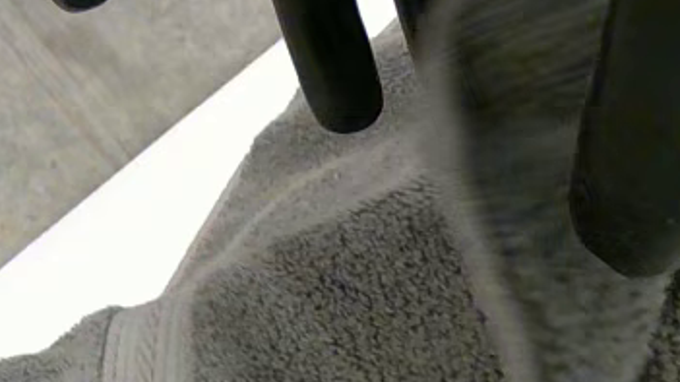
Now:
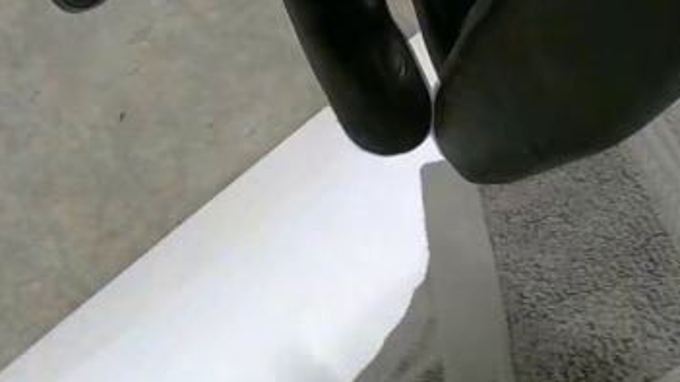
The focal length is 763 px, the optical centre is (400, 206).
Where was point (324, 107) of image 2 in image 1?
[69, 212]
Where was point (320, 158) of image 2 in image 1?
[43, 276]
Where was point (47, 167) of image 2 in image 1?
out of view
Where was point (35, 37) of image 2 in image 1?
out of view
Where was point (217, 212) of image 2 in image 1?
out of view
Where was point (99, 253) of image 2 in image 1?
out of view
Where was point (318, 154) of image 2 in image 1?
[44, 271]
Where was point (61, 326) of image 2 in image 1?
out of view
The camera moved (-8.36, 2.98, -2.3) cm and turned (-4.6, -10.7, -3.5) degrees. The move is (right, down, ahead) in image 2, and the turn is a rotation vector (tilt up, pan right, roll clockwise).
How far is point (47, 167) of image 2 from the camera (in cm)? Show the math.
Match in image 1: out of view, so can't triangulate
Depth ≈ 60.0 cm
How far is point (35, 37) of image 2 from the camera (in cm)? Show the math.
Match in image 1: out of view, so can't triangulate
Depth ≈ 58.4 cm
